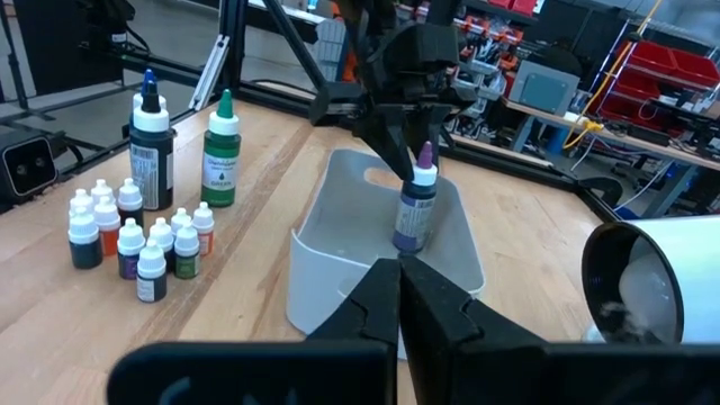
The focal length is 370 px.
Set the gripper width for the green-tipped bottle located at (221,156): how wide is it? approx. 1.3 inches
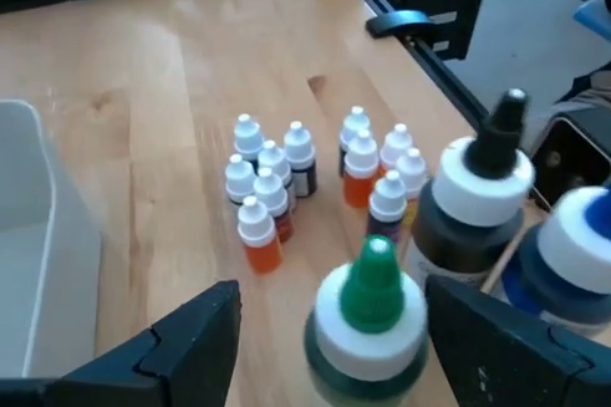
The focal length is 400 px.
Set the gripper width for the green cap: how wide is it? approx. 0.5 inches
